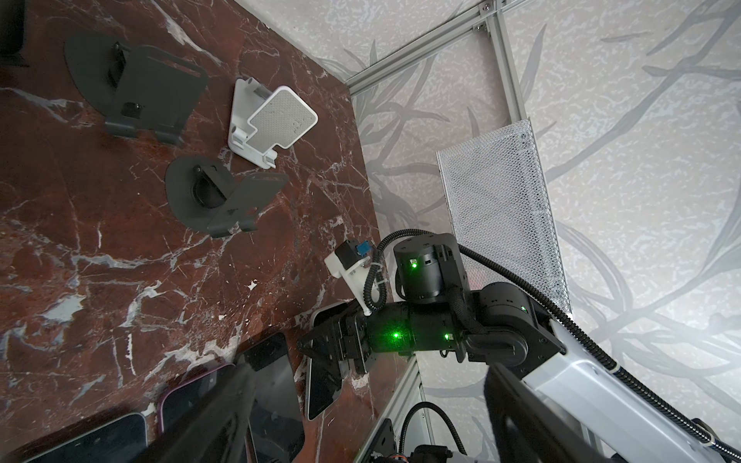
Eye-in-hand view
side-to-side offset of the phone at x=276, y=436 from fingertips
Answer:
Left by 10.8 cm.
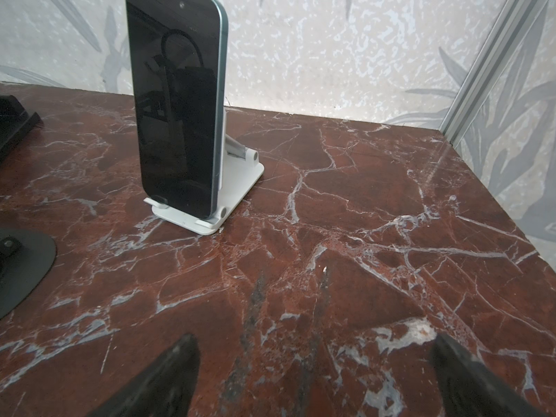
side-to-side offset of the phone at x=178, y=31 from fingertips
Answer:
Left by 8.2 cm.
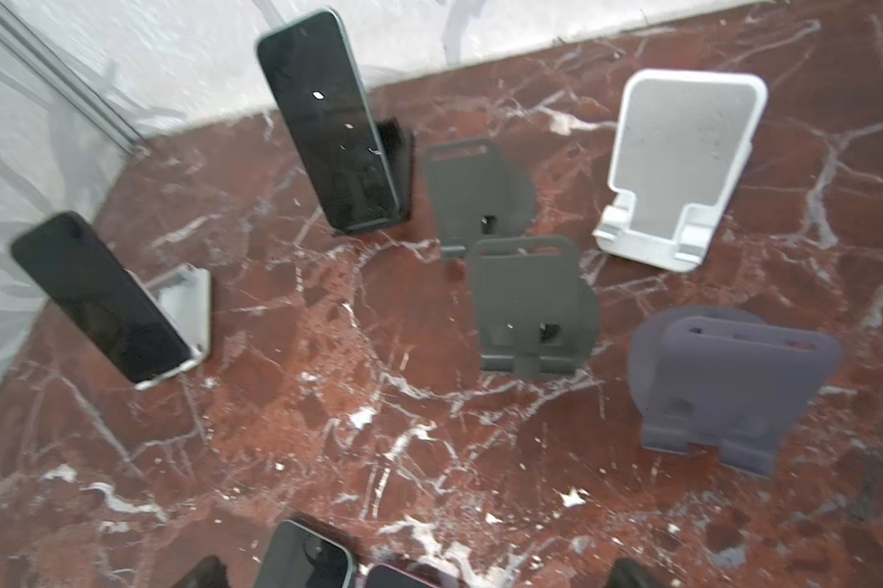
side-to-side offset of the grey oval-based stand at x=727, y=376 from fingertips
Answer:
Right by 14.5 cm.
